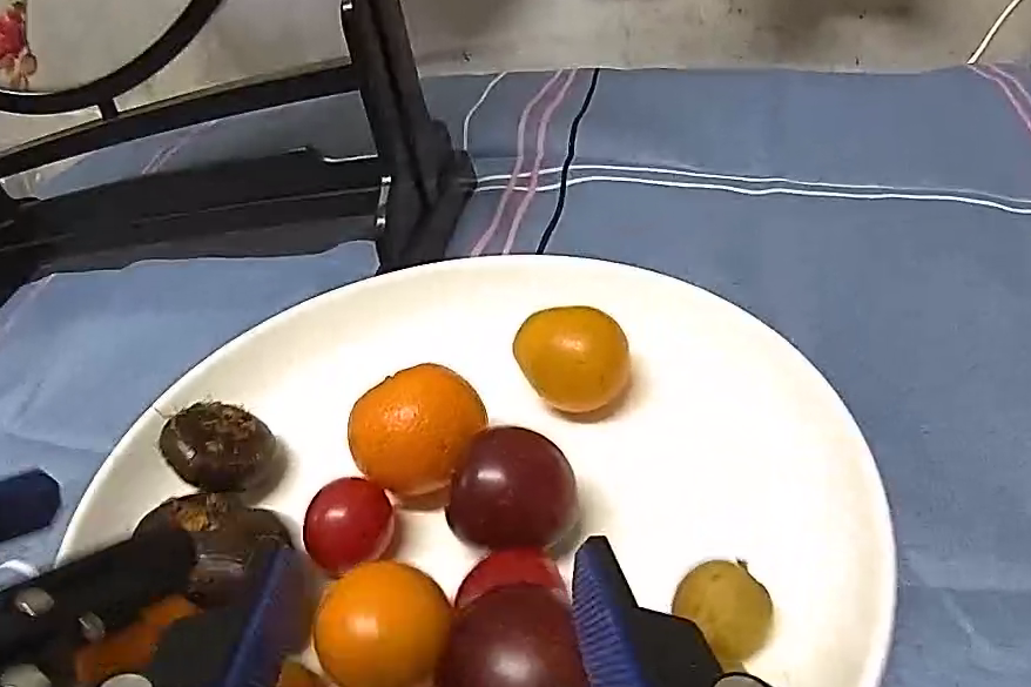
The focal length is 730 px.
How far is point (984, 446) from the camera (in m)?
0.202
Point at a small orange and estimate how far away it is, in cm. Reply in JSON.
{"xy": [383, 619], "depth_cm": 17.1}
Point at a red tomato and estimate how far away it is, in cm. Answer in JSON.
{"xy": [350, 518], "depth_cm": 21.3}
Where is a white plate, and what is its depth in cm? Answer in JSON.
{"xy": [728, 450], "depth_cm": 22.2}
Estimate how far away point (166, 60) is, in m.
0.338
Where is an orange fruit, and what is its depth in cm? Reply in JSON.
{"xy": [416, 423], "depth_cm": 22.1}
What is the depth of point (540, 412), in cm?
26.0
